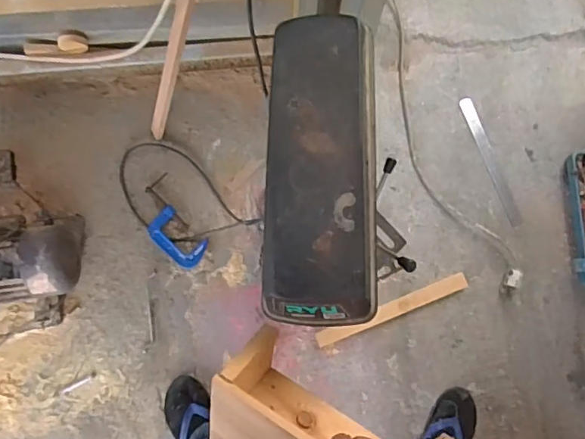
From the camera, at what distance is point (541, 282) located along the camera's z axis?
3.900 feet

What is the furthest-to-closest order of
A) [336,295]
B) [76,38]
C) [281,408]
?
[76,38] > [281,408] > [336,295]

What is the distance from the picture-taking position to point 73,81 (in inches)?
47.52

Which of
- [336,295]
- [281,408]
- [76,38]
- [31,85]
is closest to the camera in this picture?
[336,295]

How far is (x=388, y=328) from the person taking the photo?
3.825 ft

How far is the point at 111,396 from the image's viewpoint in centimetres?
115.5

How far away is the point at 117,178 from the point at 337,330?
609mm

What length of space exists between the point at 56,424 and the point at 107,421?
4.18 inches

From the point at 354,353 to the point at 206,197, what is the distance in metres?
0.489

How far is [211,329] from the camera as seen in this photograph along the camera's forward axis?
46.02 inches

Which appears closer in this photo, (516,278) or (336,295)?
(336,295)

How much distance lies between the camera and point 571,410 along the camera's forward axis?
1.169 metres

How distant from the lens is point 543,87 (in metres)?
1.232

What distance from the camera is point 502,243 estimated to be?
3.900 feet

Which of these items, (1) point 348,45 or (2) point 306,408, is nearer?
(1) point 348,45

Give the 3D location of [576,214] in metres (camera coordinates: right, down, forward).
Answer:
(0.664, -0.011, 1.179)

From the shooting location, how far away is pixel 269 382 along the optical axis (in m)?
0.736

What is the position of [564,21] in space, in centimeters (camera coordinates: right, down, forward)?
(67.8, -49.3, 125.6)

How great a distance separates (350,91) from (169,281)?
729mm

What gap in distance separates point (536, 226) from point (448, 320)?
0.306 m

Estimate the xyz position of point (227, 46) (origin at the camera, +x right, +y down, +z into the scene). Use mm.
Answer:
(-143, -382, 1152)

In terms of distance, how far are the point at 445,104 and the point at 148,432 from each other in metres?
1.012

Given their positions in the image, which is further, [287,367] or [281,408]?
[287,367]
